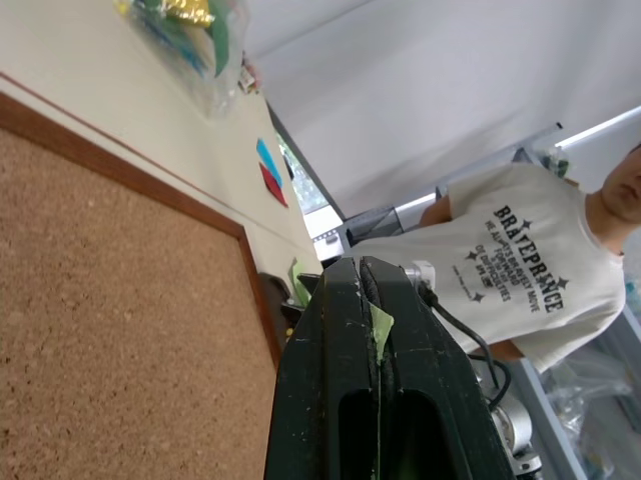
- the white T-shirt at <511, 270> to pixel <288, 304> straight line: 66.8 cm.
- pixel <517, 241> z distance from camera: 91.5 cm.
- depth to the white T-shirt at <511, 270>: 89.9 cm.
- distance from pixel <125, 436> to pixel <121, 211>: 11.2 cm.
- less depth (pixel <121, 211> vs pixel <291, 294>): Pixel <121, 211>.
